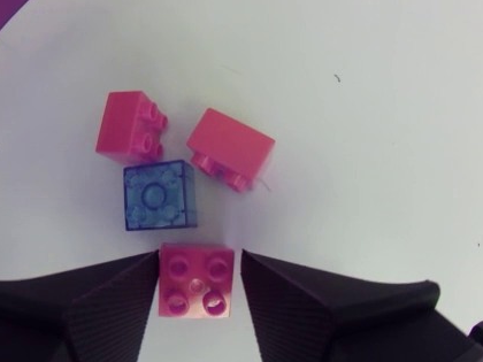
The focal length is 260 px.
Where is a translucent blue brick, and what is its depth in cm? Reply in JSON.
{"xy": [156, 193], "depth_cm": 11.8}
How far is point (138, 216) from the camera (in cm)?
11.9
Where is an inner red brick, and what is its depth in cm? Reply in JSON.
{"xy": [231, 147], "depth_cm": 10.2}
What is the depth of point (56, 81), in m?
0.167
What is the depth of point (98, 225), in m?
0.143
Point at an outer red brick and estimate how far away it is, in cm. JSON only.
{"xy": [129, 125], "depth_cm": 11.2}
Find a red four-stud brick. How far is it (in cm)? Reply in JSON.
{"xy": [196, 282], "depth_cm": 12.9}
